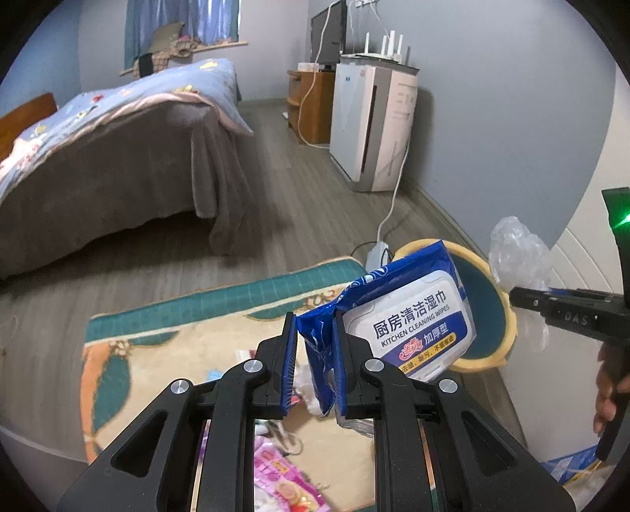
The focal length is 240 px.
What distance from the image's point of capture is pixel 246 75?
226.4 cm

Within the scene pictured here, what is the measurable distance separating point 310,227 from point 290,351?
0.80 m

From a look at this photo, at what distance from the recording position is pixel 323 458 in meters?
0.21

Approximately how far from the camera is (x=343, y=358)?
81 mm

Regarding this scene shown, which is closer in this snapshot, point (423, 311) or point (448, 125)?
point (423, 311)

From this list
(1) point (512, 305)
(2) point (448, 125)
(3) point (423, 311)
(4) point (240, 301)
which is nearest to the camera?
(3) point (423, 311)

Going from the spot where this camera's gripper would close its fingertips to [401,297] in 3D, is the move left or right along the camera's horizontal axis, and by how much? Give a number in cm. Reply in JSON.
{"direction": "right", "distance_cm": 5.4}

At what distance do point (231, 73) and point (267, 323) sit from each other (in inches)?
58.65

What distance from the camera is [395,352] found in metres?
0.13

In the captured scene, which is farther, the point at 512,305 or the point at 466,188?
the point at 466,188

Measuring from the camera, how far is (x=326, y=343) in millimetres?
119

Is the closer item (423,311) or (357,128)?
(423,311)

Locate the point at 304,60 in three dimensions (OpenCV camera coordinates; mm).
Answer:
(-132, -2513, 2277)

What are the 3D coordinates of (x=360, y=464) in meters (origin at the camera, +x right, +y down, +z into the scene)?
(0.052, 0.237, 0.204)

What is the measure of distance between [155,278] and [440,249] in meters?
0.79

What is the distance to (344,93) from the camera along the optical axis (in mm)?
906

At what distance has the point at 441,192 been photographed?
87.5cm

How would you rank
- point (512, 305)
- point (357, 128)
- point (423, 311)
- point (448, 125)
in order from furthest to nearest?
point (357, 128) > point (448, 125) > point (512, 305) > point (423, 311)

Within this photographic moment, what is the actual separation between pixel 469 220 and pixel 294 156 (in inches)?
39.14

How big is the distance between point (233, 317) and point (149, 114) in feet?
1.94

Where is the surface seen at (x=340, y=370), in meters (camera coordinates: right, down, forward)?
(0.008, 0.038, 0.077)

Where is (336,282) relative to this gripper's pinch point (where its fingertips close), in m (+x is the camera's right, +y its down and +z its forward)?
(0.033, 0.001, 0.251)

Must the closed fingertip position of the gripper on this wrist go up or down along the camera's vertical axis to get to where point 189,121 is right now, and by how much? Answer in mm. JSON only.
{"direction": "up", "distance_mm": 391}

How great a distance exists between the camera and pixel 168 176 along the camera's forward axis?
0.56 metres

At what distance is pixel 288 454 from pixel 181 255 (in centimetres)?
71.5

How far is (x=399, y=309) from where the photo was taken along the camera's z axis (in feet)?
0.46

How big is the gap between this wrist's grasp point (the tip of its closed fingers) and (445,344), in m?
0.09
